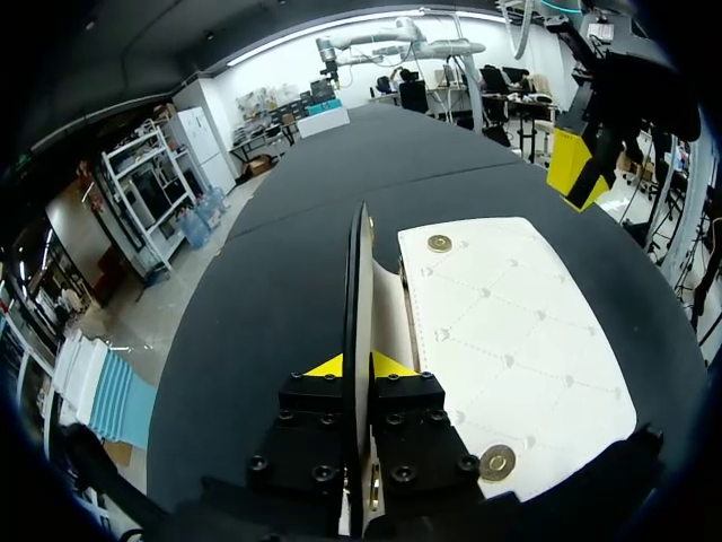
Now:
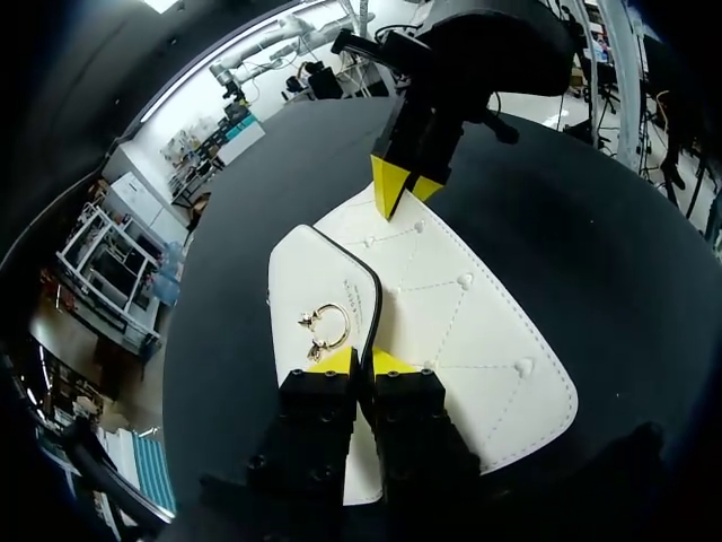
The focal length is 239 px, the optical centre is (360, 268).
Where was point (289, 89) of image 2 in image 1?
[378, 88]
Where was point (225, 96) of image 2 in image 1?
[322, 72]
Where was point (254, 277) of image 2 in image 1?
[324, 267]
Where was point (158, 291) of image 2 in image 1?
[186, 228]
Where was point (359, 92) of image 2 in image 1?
[443, 114]
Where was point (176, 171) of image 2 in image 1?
[245, 123]
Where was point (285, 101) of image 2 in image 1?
[371, 97]
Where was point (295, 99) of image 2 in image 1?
[380, 99]
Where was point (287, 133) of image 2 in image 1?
[375, 132]
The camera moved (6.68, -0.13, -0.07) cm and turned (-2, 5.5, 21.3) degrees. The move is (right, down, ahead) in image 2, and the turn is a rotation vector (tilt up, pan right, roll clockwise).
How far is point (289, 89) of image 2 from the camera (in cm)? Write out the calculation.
In image 1: (378, 88)
Lens distortion: too large to triangulate
Estimated depth ≈ 364.2 cm
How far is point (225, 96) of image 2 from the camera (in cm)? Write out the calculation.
In image 1: (322, 72)
Lens distortion: too large to triangulate
Estimated depth ≈ 104.5 cm
